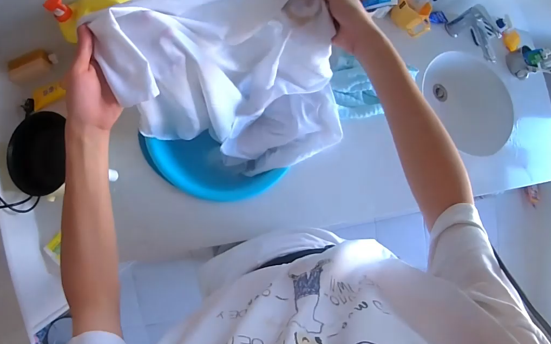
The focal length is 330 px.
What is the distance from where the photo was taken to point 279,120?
28.87 inches

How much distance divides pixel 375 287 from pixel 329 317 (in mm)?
72

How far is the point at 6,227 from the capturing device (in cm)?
50.5

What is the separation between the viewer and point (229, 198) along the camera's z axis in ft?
2.631

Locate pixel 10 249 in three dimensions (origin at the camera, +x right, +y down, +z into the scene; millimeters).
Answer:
(-528, 138, 500)

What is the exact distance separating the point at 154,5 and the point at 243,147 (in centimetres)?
46.5

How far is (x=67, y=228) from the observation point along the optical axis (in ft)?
1.103

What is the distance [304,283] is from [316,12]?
1.145 feet

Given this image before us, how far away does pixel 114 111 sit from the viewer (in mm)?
351

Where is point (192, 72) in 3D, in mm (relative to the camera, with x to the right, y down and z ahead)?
(-102, -133, 415)

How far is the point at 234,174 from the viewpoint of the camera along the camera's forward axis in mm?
799

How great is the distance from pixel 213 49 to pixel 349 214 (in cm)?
113.6

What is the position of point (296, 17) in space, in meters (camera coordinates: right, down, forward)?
(0.037, -0.214, 0.428)

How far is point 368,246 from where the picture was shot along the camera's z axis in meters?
0.472

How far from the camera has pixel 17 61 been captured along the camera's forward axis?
585 mm

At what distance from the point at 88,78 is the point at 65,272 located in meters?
0.235

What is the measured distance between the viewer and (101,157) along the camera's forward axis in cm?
35.7

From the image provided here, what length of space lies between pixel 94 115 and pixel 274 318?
0.982 feet
